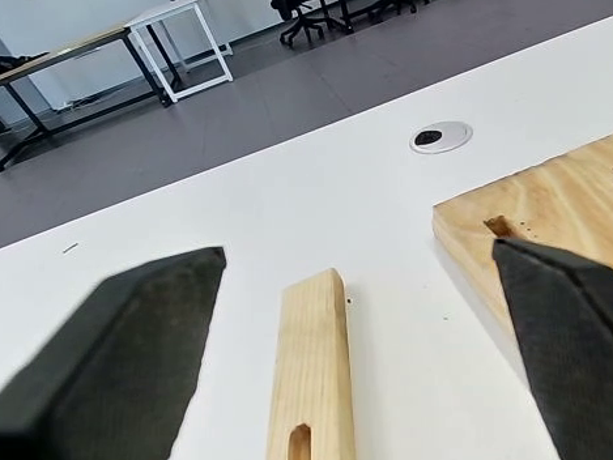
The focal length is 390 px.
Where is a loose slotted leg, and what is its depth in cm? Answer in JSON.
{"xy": [314, 401], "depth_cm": 18.8}
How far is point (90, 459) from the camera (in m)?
0.053
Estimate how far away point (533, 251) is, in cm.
8.0
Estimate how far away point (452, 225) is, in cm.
24.9
